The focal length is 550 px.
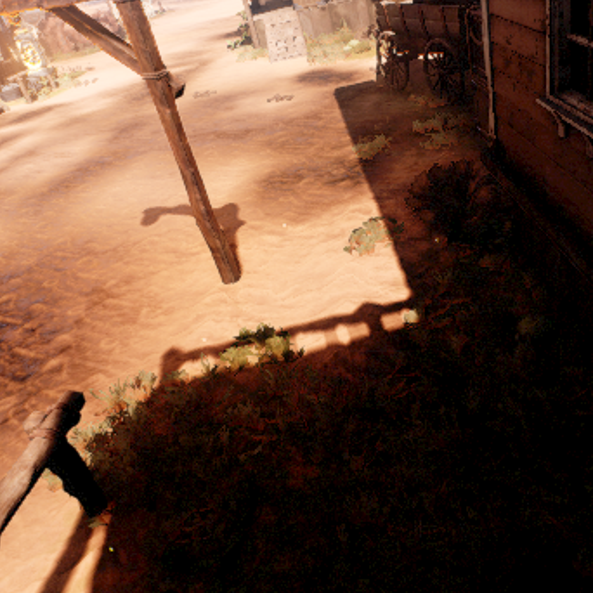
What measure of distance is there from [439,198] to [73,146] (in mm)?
9675

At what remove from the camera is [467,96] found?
30.6 ft

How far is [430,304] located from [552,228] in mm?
1522

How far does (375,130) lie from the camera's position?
9.24 metres

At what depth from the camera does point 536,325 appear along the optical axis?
412 cm

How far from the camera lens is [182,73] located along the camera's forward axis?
1739 cm

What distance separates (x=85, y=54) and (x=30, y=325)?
76.4ft

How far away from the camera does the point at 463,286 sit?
5.03 meters

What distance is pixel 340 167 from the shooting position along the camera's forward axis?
8291 millimetres

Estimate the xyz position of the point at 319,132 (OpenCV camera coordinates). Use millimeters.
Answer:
(458, -2966, 9838)

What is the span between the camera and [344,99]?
36.9 ft

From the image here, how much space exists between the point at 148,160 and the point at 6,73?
13.5m

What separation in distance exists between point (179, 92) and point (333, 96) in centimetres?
707

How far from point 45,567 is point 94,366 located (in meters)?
2.06

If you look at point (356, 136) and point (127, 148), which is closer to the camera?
point (356, 136)

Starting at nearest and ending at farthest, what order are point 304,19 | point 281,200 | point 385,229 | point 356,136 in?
point 385,229 → point 281,200 → point 356,136 → point 304,19

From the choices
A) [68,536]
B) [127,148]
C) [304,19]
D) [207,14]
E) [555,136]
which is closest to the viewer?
[555,136]

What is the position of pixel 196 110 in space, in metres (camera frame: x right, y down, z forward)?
(-2.24, -4.38, 13.13)

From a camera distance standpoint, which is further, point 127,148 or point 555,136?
point 127,148

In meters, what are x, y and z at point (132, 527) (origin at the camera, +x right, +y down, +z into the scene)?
(-1.04, 1.51, 3.97)

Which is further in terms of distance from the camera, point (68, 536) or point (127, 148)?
point (127, 148)

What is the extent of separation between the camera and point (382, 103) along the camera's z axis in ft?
34.3

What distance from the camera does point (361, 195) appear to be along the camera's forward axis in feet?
24.0
